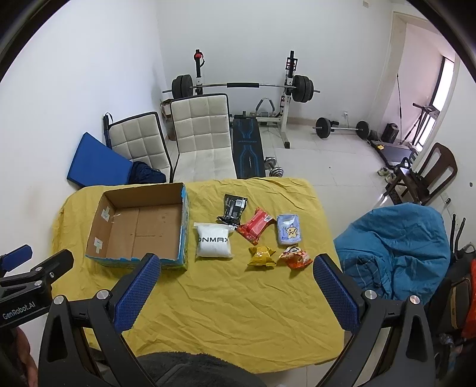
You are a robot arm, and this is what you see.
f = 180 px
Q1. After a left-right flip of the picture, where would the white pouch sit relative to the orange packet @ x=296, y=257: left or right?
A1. right

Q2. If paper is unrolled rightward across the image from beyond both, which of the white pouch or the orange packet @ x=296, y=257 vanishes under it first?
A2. the white pouch

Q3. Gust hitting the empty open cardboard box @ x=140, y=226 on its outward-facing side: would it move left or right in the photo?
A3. right

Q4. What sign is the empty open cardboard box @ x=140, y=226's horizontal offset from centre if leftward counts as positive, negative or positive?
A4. positive

